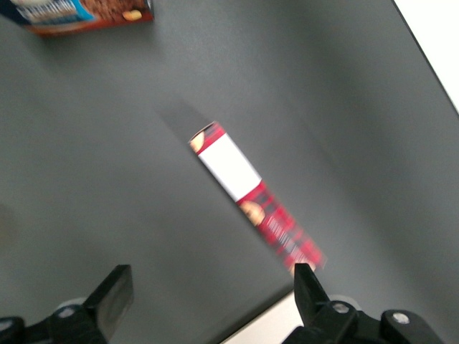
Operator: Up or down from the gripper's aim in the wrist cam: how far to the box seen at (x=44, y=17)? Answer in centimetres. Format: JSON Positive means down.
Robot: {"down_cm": -21.2}
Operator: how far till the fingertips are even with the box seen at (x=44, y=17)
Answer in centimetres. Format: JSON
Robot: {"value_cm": 21.1}
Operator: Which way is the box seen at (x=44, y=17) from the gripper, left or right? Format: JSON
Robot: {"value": "left"}
